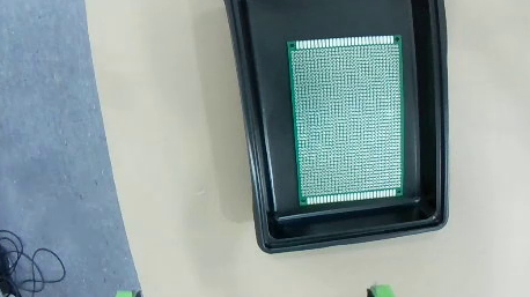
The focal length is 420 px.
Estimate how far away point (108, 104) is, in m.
0.290
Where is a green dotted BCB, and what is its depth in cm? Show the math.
Position in the image: (347, 121)
Edges: (294, 123), (401, 115)
Span in the image = √((401 - 294)² + (123 - 115)²) = 107 px
Actual span ≈ 7.8 cm
Depth = focal length × actual span / span in the image = 420 × 7.8 / 107 = 30.6 cm
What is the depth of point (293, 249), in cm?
28.9
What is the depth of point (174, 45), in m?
0.276
